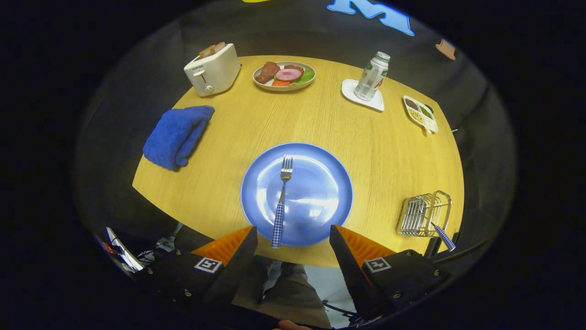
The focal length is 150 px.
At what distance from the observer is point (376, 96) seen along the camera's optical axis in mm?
175

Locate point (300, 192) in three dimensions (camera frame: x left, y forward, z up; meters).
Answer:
(-0.003, 0.124, -0.020)

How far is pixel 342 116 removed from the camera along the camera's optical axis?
159 mm

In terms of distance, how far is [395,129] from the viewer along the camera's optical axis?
0.158 m

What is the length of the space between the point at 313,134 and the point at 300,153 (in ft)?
0.107

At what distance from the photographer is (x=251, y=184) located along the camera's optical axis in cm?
12.1

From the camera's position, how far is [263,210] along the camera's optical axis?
117 millimetres

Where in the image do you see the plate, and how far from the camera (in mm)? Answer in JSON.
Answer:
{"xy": [329, 192], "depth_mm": 124}

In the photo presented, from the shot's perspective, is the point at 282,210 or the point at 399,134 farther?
the point at 399,134

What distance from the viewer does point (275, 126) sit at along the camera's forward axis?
151 mm

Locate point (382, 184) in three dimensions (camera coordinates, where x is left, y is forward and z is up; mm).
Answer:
(-86, 134, -15)

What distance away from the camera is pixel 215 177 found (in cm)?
13.1

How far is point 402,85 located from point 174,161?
411 millimetres

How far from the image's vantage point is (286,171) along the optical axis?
12.6 centimetres

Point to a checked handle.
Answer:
(443, 236)

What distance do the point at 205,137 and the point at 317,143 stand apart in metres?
0.125

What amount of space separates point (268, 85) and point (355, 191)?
185 mm

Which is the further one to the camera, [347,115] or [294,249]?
[347,115]
